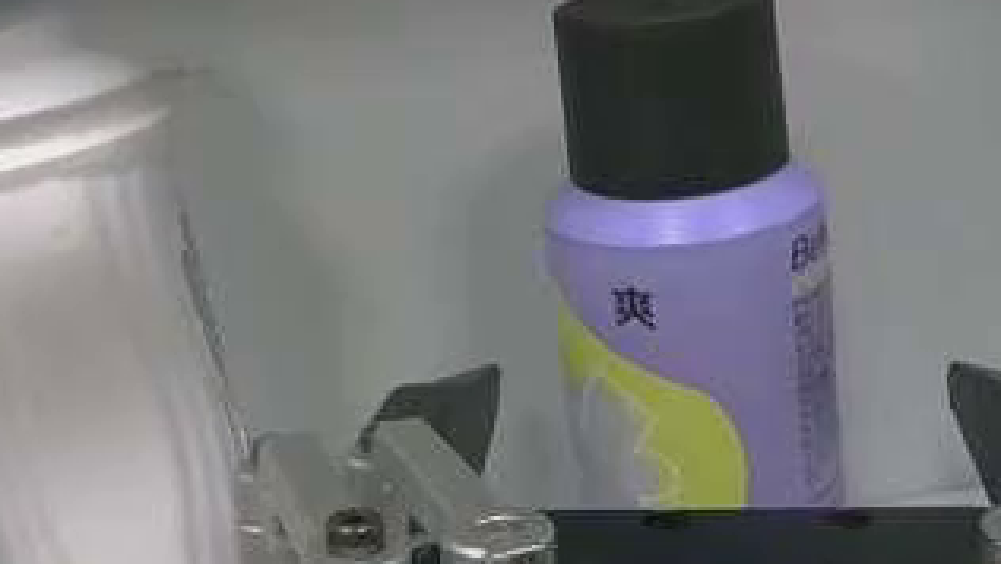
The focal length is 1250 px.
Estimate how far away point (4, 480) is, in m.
0.164
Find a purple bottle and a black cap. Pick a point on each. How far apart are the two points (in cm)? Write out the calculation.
Purple bottle: at (692, 223), depth ≈ 17.8 cm
Black cap: at (669, 64), depth ≈ 17.9 cm
Offset across the image ≈ 2.3 cm
Depth offset = 17.9 − 17.8 = 0.1 cm
Total distance = √(offset across the image² + depth offset²) = √(2.3² + 0.1²) = 2.3 cm
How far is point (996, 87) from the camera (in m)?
0.242
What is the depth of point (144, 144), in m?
0.168
